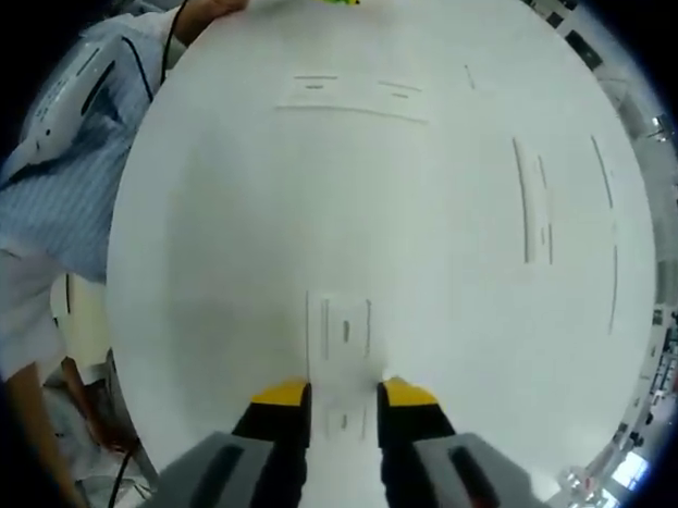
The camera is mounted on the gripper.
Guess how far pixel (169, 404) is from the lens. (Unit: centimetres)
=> about 11.7 cm
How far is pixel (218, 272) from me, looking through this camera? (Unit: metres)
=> about 0.126 m
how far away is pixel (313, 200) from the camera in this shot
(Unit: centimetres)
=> about 13.0 cm
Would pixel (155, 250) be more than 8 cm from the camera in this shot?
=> yes
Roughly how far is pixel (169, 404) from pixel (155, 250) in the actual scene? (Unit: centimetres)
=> about 12.4 cm
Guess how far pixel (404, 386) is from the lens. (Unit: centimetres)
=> about 9.3 cm
